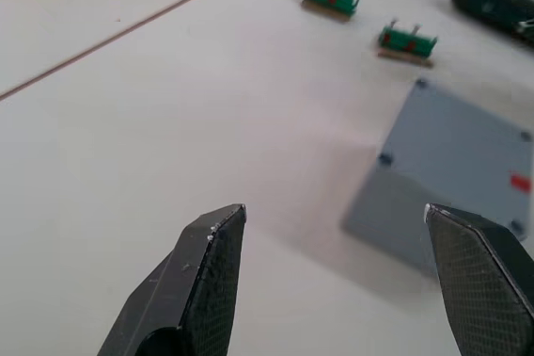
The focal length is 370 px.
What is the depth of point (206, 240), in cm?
7.1
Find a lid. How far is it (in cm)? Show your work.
Location: (461, 149)
Edges: (381, 152), (527, 228)
Span in pixels = sqrt((527 - 381)^2 + (228 - 152)^2) = 165 px
True span: about 6.9 cm
Distance = focal length * true span / span in pixels = 370 * 6.9 / 165 = 15.5 cm
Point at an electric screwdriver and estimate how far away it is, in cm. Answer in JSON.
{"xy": [494, 9], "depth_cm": 37.2}
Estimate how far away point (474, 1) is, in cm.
37.5
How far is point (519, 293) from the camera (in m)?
0.06
